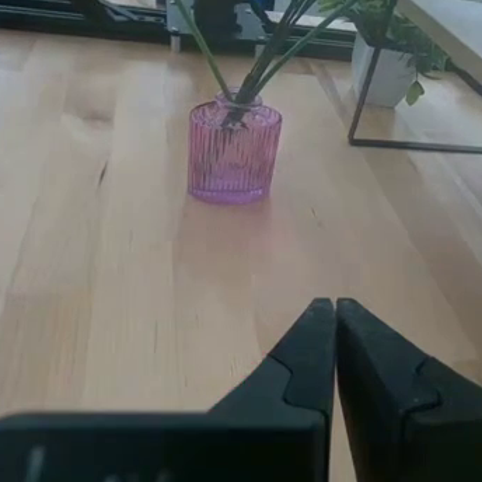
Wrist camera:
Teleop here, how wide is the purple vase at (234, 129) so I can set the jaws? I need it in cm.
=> About 6.0 cm across.
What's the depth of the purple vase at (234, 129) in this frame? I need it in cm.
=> I'd say 30.9 cm.
